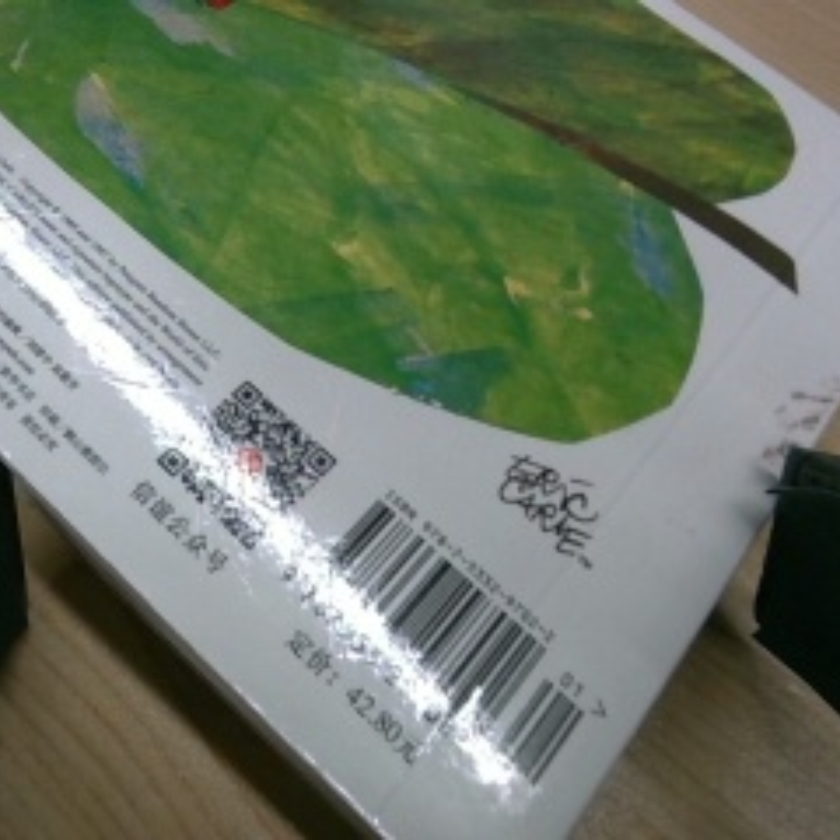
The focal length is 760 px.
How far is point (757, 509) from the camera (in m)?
0.081
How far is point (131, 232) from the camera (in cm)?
8.7
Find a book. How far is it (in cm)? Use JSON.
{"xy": [397, 288], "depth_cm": 8.8}
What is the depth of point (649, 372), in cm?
8.7
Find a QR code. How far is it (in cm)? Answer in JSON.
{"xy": [278, 453], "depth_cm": 7.9}
